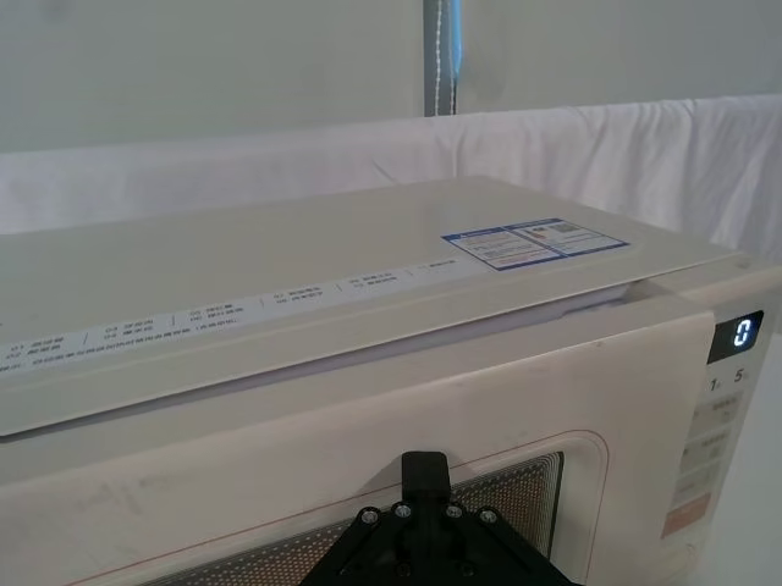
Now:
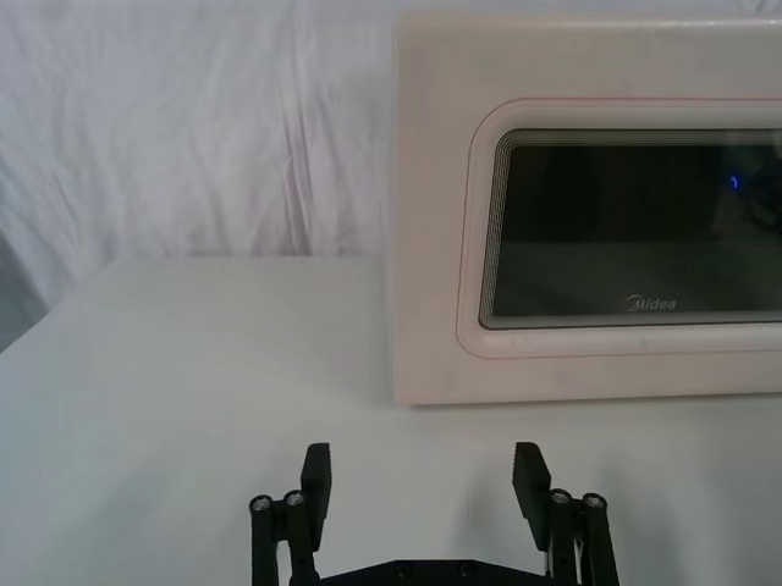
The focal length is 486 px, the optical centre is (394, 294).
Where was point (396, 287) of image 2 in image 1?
out of view
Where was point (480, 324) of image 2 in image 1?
out of view
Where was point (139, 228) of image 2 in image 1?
out of view
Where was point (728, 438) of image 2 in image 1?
out of view
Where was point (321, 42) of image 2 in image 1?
out of view
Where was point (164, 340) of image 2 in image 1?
out of view
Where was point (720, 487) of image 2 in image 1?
out of view
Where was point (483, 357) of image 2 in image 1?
out of view
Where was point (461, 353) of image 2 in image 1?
out of view
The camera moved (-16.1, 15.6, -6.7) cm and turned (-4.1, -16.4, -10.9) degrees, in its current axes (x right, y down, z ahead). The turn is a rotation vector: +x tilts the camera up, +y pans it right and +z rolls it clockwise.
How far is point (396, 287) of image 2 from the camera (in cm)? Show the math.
In image 1: out of view, so can't triangulate
Estimated depth ≈ 28.8 cm
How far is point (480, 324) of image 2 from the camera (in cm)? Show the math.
In image 1: out of view, so can't triangulate
Estimated depth ≈ 31.2 cm
